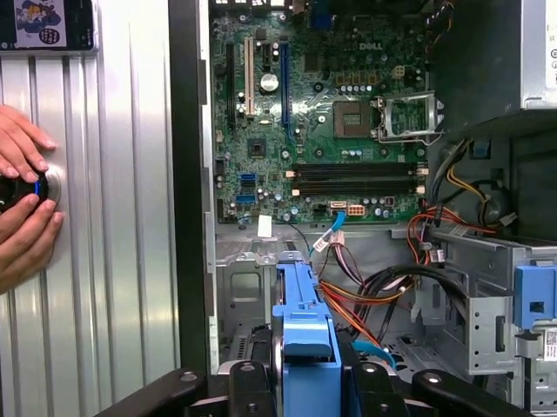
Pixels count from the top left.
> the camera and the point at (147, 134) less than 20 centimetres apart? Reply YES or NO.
NO
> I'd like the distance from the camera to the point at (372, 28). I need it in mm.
387 millimetres
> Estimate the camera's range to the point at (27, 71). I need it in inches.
15.7 inches
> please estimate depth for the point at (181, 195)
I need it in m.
0.239 metres
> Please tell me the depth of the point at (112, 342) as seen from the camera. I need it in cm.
42.0 centimetres
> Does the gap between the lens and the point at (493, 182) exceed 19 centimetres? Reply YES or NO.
YES
